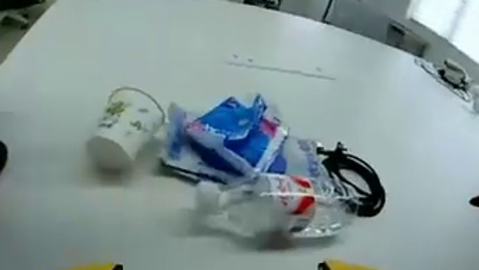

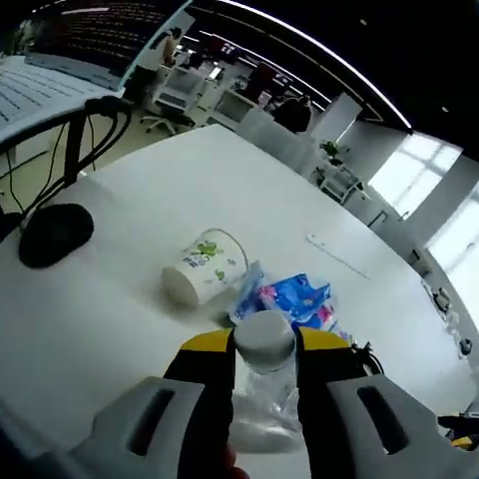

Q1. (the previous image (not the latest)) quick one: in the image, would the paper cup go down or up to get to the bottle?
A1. down

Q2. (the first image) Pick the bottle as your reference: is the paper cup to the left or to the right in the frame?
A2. left

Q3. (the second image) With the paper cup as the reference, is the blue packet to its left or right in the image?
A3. right

